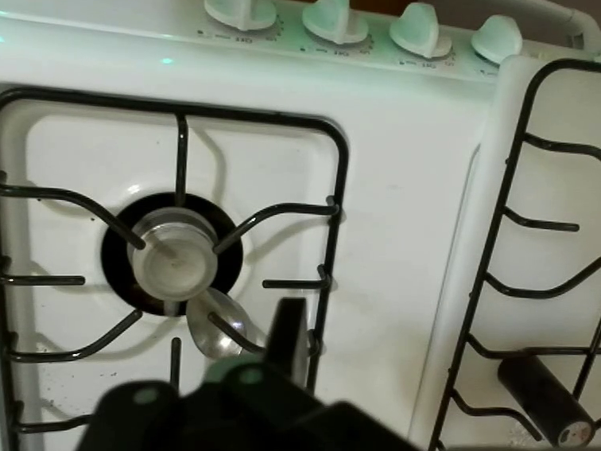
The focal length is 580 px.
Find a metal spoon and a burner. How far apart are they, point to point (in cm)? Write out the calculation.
Metal spoon: at (225, 333), depth: about 43.5 cm
Burner: at (186, 227), depth: about 41.7 cm
Gap across the image: about 8.2 cm
Depth gap = 43.5 - 41.7 = 1.8 cm
Distance = sqrt(gap across the image^2 + depth gap^2) = sqrt(8.2^2 + 1.8^2) = 8.4 cm
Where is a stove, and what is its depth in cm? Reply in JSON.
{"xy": [222, 138], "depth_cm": 40.7}
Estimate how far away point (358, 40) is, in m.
0.427
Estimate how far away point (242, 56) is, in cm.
38.0
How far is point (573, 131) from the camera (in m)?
0.429
